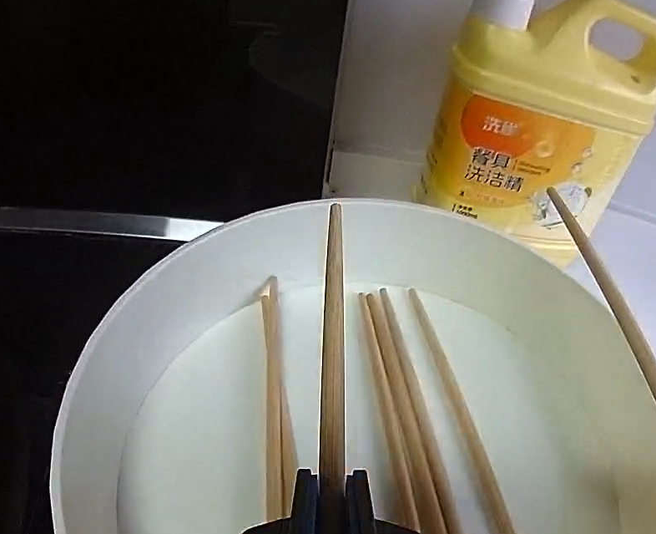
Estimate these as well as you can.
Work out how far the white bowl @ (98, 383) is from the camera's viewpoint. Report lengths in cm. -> I'd estimate 20 cm.
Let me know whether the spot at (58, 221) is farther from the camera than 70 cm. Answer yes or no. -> no
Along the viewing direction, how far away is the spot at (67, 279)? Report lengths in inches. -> 13 in.
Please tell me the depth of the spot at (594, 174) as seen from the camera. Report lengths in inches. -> Its depth is about 12 in.
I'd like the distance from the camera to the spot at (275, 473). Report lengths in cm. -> It's about 22 cm away.
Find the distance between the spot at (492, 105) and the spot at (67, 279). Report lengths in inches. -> Somewhere around 12 in.
